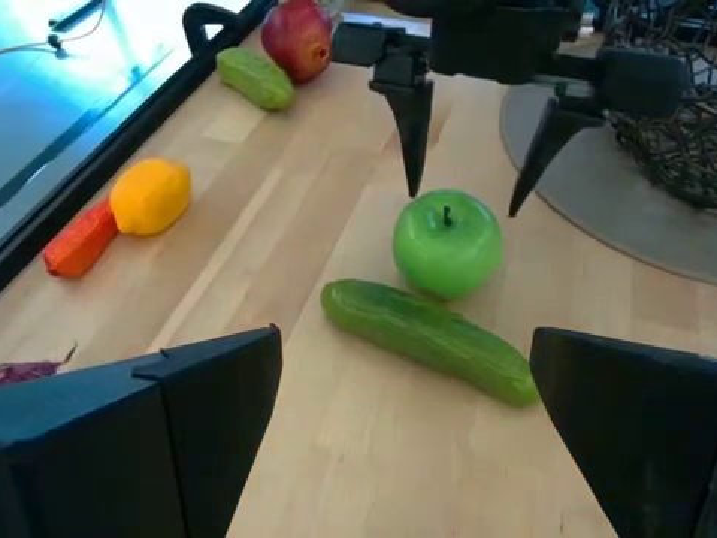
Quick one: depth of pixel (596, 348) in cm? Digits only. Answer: 8.8
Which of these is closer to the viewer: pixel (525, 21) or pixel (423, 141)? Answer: pixel (525, 21)
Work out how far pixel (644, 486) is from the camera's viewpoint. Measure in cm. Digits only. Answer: 7.7
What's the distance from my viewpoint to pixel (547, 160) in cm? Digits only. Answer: 28.3
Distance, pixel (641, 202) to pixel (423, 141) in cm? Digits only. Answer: 24.3
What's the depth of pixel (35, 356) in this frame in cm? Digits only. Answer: 35.3
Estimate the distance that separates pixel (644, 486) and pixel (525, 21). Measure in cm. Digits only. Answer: 20.6
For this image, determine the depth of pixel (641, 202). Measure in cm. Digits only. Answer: 42.9
